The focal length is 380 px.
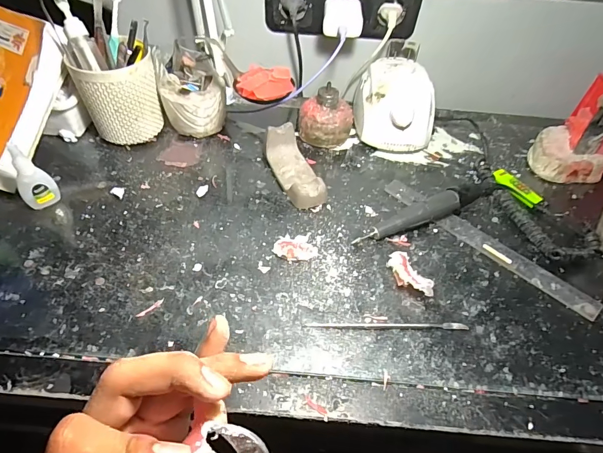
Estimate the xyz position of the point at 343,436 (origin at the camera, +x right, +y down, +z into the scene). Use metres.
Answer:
(0.049, 0.247, 0.444)

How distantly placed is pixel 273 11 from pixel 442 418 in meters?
0.547

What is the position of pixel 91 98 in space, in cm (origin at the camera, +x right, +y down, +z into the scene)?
(-25.4, -15.4, 45.5)

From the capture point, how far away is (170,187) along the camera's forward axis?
470mm

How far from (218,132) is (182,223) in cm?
16.9

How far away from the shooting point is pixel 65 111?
48.5 cm

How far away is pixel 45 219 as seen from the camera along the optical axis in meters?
0.430

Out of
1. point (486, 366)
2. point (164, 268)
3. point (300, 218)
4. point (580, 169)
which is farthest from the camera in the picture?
point (580, 169)

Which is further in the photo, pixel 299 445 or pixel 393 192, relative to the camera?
pixel 393 192

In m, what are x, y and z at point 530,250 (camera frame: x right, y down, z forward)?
(0.266, 0.027, 0.439)

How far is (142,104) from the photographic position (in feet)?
1.589

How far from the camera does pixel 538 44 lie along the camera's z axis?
61.9 cm

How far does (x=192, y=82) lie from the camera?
508 millimetres

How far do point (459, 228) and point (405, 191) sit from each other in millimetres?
80

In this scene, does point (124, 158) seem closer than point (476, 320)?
No

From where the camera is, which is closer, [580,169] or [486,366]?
[486,366]

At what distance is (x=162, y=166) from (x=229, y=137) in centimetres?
10.4

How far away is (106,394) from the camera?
0.173 metres

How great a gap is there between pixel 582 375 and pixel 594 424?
43mm

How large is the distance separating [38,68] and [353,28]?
39.0cm

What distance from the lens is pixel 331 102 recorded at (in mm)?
510

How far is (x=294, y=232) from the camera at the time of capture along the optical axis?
0.437 meters

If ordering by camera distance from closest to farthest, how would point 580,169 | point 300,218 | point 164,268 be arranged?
1. point 164,268
2. point 300,218
3. point 580,169
